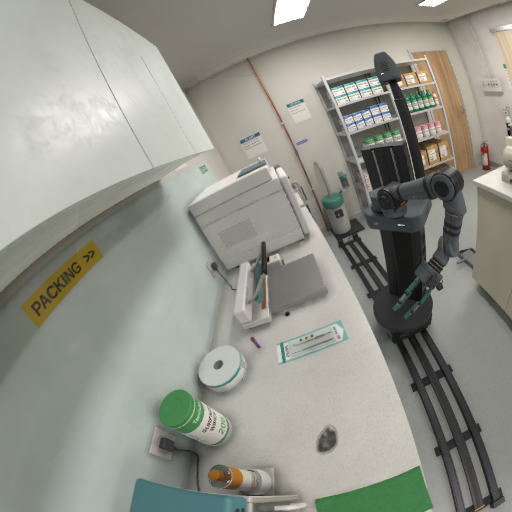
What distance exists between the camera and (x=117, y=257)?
614 mm

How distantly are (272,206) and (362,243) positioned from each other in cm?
165.5

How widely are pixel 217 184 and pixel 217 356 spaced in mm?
1045

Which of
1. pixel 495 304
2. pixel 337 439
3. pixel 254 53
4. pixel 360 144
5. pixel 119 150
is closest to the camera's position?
pixel 119 150

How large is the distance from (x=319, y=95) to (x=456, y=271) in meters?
2.358

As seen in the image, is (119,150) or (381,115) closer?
(119,150)

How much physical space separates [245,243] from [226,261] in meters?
0.167

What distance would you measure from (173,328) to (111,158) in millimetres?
615

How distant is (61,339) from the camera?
0.344 meters

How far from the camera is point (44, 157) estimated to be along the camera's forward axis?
0.524 feet

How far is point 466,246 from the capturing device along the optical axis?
5.072 ft

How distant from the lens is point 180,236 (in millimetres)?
1038

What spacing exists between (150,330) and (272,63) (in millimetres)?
2876

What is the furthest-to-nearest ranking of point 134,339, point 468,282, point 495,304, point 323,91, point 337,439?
point 323,91, point 468,282, point 495,304, point 134,339, point 337,439

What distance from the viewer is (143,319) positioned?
0.623 m

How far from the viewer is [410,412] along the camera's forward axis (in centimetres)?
89.5

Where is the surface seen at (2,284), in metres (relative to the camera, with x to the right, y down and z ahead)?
(-0.439, 0.049, 0.215)

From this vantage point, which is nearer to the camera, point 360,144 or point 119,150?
point 119,150

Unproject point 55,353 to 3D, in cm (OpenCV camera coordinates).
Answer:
(-42.0, 20.4, 31.5)

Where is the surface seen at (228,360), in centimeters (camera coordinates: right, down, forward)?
(-9.4, 35.8, 72.3)

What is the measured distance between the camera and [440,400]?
818 millimetres

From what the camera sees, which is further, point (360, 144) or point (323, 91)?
point (360, 144)

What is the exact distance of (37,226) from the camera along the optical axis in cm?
14.6
